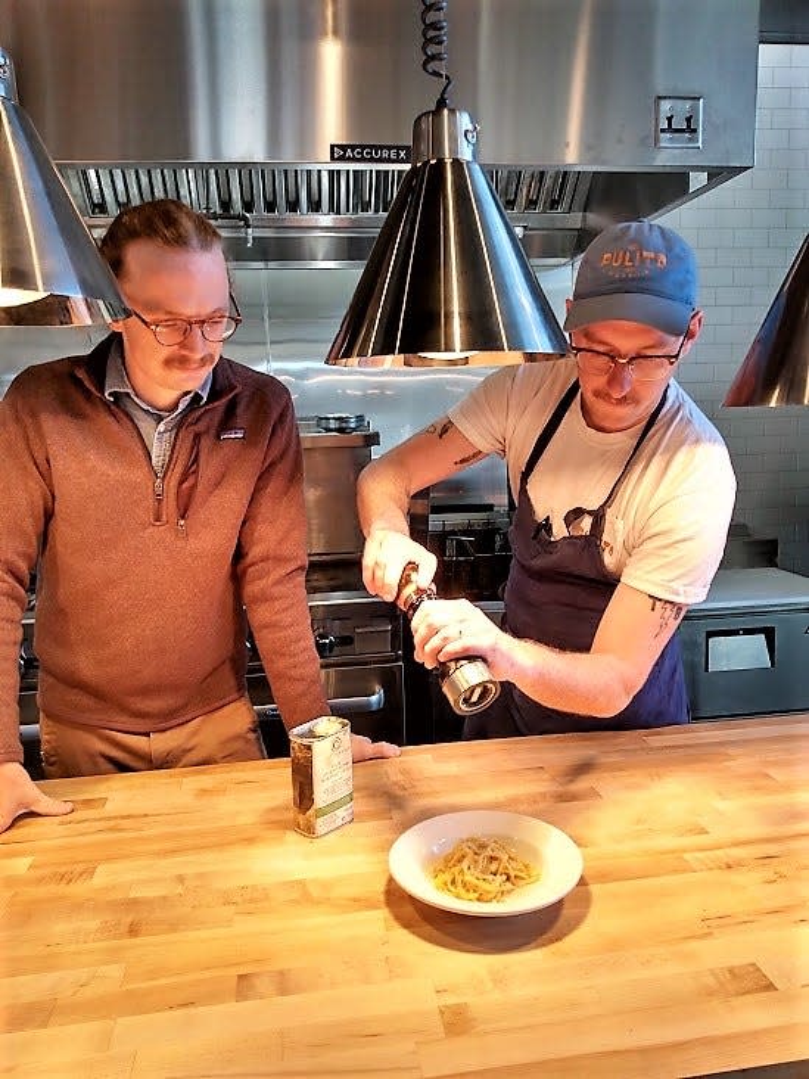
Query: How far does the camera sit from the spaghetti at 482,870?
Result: 1781 mm.
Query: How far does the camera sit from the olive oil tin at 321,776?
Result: 1920 mm.
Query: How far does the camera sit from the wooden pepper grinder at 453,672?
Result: 1816 mm.
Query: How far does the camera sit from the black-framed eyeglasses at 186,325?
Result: 2163 mm.
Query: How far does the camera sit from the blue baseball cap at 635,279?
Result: 2166 mm.
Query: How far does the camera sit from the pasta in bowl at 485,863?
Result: 1795 mm.
